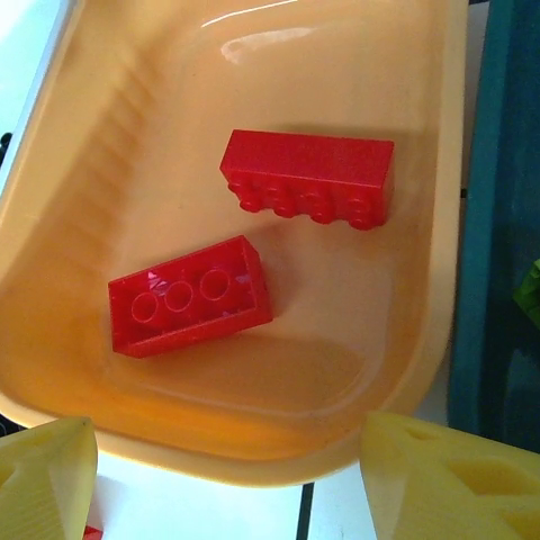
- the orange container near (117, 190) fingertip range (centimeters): 16.6
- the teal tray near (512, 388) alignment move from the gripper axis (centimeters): right: 9.4, then down: 2.5
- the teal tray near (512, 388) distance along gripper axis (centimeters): 4.4
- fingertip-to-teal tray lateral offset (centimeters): right: 9.4
